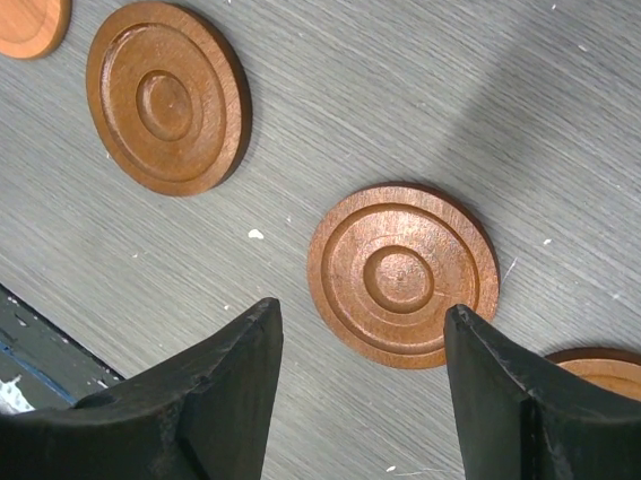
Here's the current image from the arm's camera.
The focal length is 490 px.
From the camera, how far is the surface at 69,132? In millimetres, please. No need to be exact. 348 mm
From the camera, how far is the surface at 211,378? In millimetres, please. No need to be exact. 88 mm
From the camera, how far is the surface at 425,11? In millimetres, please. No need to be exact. 227 mm
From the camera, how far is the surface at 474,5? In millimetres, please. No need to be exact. 217 mm
